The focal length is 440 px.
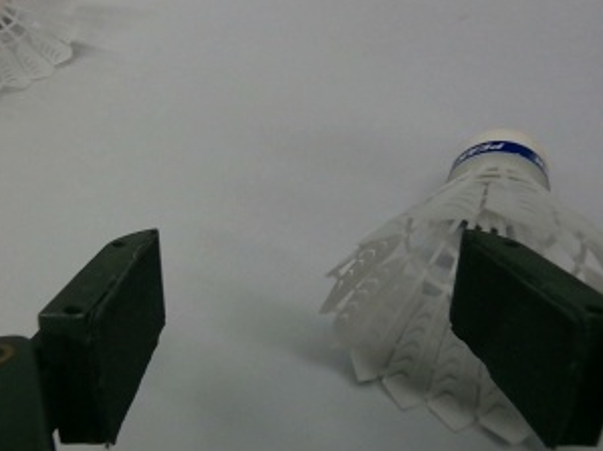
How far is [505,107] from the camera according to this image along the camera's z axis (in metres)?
0.17

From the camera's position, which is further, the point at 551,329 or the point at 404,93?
the point at 404,93

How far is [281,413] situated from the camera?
0.11 meters

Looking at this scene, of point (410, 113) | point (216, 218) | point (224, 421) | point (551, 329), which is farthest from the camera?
point (410, 113)

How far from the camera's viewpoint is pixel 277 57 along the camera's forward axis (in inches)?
7.47

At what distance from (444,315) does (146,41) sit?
0.581 ft

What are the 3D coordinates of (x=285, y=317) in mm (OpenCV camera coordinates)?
(-5, 26, 124)

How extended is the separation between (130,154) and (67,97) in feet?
0.17

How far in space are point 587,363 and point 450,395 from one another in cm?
5.2

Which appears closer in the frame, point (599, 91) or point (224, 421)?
point (224, 421)

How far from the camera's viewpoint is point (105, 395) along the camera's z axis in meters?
0.06

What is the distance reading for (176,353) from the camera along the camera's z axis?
0.392 feet

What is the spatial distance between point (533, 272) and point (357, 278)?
0.06 metres

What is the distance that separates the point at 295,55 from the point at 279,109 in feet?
0.11

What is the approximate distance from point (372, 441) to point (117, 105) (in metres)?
0.16

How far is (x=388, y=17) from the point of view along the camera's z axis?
0.20 m

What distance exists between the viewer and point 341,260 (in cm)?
13.4

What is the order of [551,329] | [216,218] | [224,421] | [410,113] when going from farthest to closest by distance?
[410,113] → [216,218] → [224,421] → [551,329]

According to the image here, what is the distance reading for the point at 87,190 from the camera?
0.504 ft

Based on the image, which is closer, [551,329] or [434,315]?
[551,329]

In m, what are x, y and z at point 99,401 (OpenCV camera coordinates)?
(-0.030, 0.027, 0.063)

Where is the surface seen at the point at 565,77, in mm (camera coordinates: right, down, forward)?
(100, -56, 174)

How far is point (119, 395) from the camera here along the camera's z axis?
0.231 feet
